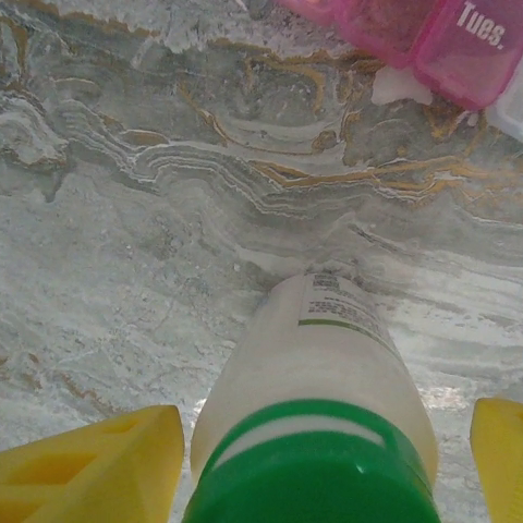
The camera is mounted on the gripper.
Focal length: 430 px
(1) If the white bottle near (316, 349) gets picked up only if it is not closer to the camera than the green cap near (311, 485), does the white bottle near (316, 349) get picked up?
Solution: yes
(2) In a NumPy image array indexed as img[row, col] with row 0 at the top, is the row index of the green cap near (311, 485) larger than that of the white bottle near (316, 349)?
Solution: yes
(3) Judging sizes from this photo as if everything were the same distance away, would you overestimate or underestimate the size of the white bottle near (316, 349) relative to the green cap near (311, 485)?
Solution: underestimate
